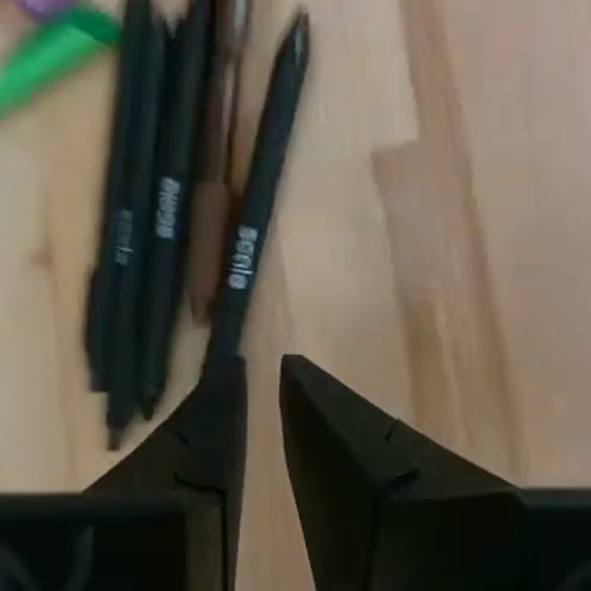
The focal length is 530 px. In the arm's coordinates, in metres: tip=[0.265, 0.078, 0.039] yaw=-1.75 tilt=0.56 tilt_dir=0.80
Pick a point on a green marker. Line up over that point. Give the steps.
Green marker: at (81, 33)
Where the gripper would land: (351, 348)
Error right in the picture ≈ -0.091 m
Error up in the picture ≈ 0.104 m
Picture right, in the arm's axes = (cos(yaw), sin(yaw)) = (cos(-1.75), sin(-1.75)) = (-0.178, -0.984)
Picture up, in the arm's axes = (-sin(yaw), cos(yaw)) = (0.984, -0.178)
Move = error right × picture right + error up × picture up = -0.091 × (-0.178, -0.984) + 0.104 × (0.984, -0.178) = (0.119, 0.071) m
Target = tip + move = (0.265, 0.078) + (0.119, 0.071) = (0.384, 0.149) m
Distance to move = √(0.119² + 0.071²) = 0.139 m
Lined up before the move (within 0.02 m)? 0.139 ≥ 0.02, so no
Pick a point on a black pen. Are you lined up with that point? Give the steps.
Black pen: at (293, 58)
Where the gripper would land: (351, 348)
Error right in the picture ≈ -0.016 m
Error up in the picture ≈ 0.085 m
Picture right, in the arm's axes = (cos(yaw), sin(yaw)) = (cos(-1.75), sin(-1.75)) = (-0.178, -0.984)
Picture up, in the arm's axes = (-sin(yaw), cos(yaw)) = (0.984, -0.178)
Move = error right × picture right + error up × picture up = -0.016 × (-0.178, -0.984) + 0.085 × (0.984, -0.178) = (0.086, 0.001) m
Target = tip + move = (0.265, 0.078) + (0.086, 0.001) = (0.351, 0.079) m
Distance to move = √(0.086² + 0.001²) = 0.086 m
Lined up (within 0.02 m)? 0.086 ≥ 0.02, so no
